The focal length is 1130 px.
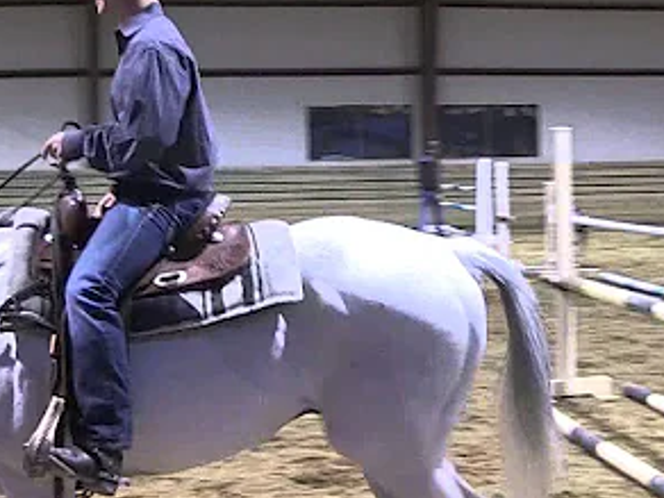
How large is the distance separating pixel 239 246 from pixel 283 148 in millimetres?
16068

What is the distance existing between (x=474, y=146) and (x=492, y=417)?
13351 mm

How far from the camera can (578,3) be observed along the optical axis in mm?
19894

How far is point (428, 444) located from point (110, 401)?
92cm

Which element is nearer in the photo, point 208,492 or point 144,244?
point 144,244

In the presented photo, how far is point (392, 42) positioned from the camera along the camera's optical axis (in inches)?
759

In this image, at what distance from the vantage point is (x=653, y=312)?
203 inches

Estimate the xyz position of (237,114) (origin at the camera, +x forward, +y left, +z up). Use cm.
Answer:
(1890, 158, 224)

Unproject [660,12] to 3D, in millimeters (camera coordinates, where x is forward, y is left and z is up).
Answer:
(20205, -5859, 4220)

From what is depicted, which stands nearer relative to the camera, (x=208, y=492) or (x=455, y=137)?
(x=208, y=492)

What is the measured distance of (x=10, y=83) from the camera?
18208 mm

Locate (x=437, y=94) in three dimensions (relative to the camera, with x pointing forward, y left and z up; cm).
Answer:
(1931, -180, 264)

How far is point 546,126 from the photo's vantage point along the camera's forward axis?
19.8 meters

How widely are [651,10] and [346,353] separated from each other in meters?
18.4

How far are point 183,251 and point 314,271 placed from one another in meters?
0.39

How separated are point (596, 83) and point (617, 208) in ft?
8.28

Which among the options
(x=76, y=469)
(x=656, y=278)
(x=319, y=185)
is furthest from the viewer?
(x=319, y=185)

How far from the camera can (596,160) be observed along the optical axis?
20.2 metres

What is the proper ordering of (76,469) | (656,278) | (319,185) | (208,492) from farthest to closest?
(319,185) > (656,278) > (208,492) > (76,469)

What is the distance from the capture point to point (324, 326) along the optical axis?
3.22 m

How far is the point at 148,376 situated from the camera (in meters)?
3.05

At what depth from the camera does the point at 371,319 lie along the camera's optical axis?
323 centimetres

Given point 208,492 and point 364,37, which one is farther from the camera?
point 364,37
